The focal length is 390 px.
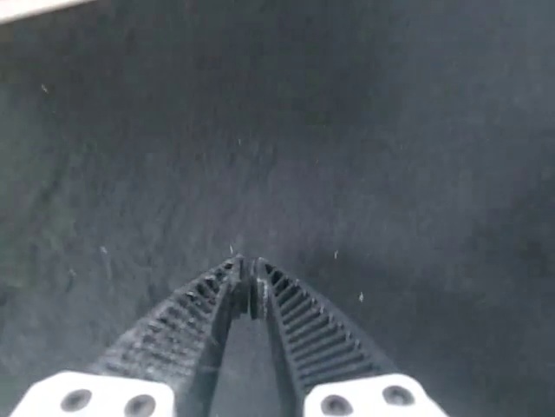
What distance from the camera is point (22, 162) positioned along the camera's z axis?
164mm

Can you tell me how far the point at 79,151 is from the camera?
6.52 inches

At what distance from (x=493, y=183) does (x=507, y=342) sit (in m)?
0.07

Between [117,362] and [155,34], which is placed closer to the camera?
[117,362]

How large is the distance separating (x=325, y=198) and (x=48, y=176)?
0.12m

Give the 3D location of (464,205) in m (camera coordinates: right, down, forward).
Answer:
(0.076, -0.001, 0.167)

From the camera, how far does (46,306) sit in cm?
15.3

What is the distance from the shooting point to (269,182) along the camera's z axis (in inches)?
6.51

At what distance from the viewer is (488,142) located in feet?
0.57

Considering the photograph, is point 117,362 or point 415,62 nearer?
point 117,362

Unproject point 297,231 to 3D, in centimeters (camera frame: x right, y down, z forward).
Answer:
(0.5, 0.9, 16.2)

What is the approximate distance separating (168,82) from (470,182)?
13.9cm

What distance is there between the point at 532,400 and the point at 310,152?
0.13m

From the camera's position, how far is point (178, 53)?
0.18 metres

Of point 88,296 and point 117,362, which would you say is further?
point 88,296

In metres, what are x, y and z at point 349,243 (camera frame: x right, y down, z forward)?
(0.027, 0.014, 0.162)

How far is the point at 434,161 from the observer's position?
170 mm

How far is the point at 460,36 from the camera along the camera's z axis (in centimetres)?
18.1

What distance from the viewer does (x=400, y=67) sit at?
0.18 meters

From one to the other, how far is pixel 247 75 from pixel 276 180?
50 millimetres

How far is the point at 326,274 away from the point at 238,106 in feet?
0.27
